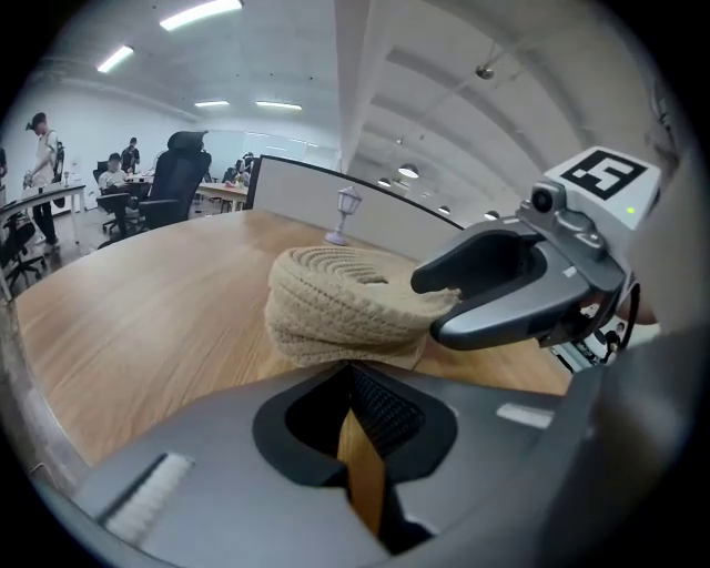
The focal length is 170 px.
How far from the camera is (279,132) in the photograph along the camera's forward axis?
3.767 meters

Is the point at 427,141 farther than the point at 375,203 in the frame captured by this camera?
Yes

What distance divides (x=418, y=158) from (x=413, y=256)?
240.84 inches

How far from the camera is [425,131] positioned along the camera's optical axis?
336.8 centimetres

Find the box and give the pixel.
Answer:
(343, 306)

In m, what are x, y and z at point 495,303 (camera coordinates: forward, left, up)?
(0.078, -0.082, -0.013)

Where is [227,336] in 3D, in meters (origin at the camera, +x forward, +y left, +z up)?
(0.125, 0.111, -0.050)

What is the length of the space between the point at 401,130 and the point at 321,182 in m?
5.157

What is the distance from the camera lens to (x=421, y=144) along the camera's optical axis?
4.043m

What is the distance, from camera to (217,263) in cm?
21.7

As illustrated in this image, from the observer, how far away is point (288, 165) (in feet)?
2.017

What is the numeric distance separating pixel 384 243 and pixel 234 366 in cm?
77.6

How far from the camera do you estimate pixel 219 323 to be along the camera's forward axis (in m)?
0.133

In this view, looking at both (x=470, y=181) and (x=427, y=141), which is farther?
(x=470, y=181)

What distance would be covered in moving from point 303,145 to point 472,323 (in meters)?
5.821

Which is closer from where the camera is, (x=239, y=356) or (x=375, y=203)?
(x=239, y=356)

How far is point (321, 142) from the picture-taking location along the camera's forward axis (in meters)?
4.064

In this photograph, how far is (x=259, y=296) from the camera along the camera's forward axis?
0.190m
